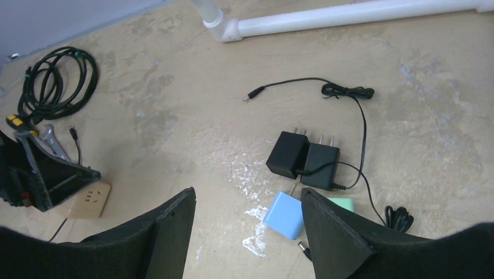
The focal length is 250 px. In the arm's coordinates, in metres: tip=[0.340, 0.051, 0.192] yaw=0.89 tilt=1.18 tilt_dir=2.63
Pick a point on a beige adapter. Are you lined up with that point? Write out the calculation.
Beige adapter: pixel (83, 206)
Going straight down, the gripper lands at: (305, 209)
Error right in the image ≈ -0.329 m
Error up in the image ≈ 0.010 m
Image right, in the arm's axes = (cos(yaw), sin(yaw)) = (cos(0.89), sin(0.89)) = (0.629, 0.777)
Image up, in the arm's axes = (-sin(yaw), cos(yaw)) = (-0.777, 0.629)
Move = error right × image right + error up × image up = -0.329 × (0.629, 0.777) + 0.010 × (-0.777, 0.629) = (-0.215, -0.249) m
Goal = tip + move = (0.340, 0.051) + (-0.215, -0.249) = (0.125, -0.198) m
Distance to move = √((-0.215)² + (-0.249)²) = 0.329 m
Lined up (within 0.02 m)? 0.329 ≥ 0.02, so no
